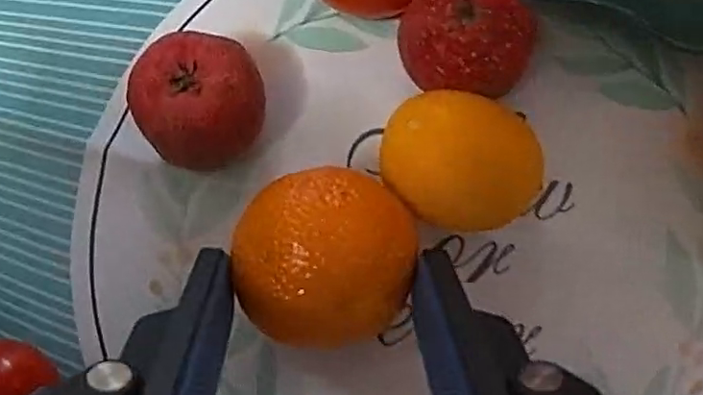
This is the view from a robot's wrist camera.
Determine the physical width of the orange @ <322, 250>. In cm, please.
About 3.7 cm
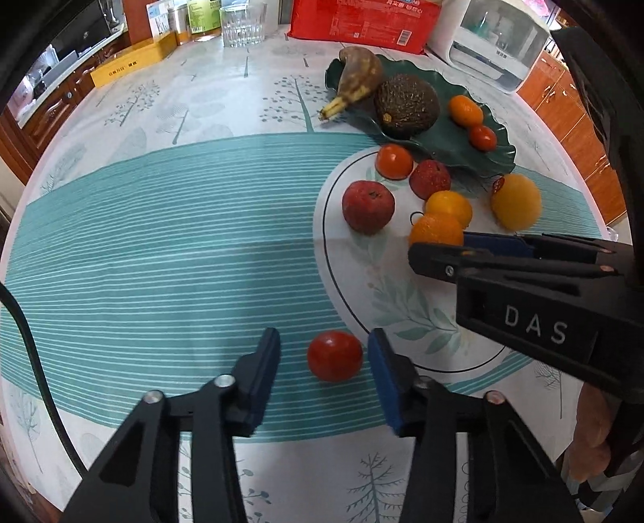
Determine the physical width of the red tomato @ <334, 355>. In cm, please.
About 2.7 cm
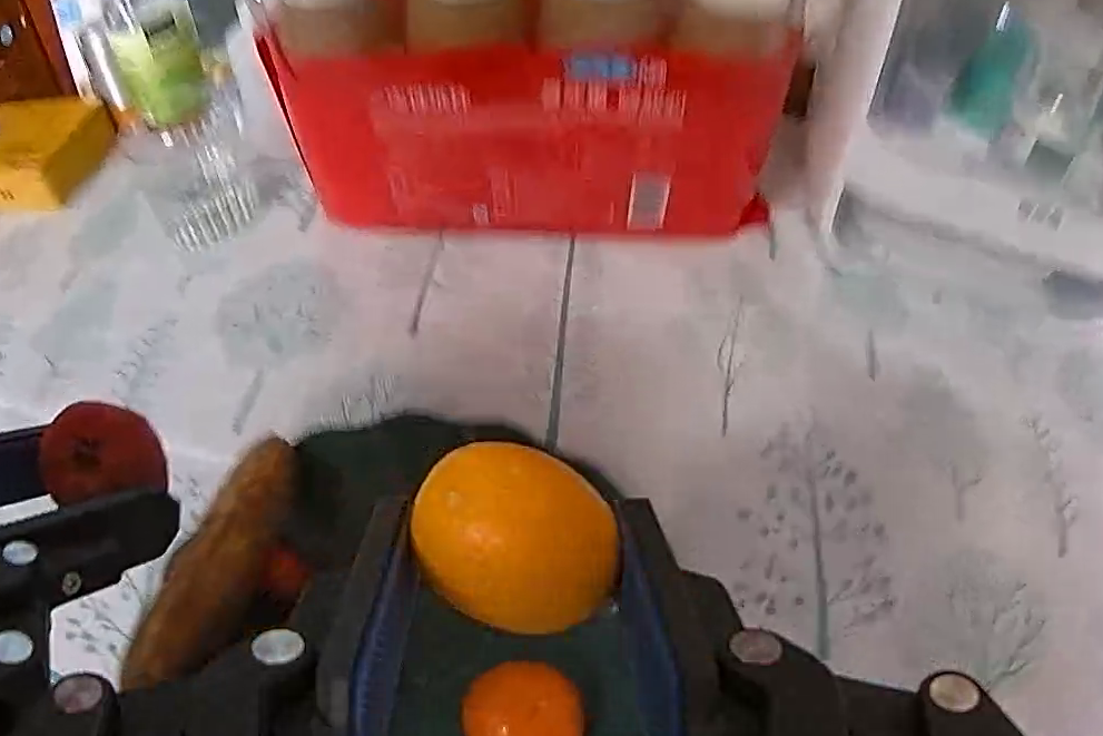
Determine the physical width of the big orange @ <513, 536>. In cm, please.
About 3.5 cm
